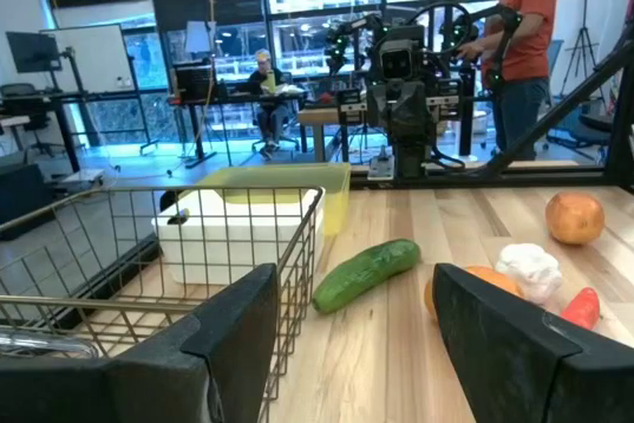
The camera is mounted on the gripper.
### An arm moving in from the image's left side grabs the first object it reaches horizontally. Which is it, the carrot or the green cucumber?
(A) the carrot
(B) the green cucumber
(B) the green cucumber

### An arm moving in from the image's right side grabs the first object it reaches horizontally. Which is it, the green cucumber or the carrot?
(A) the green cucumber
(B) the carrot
(B) the carrot

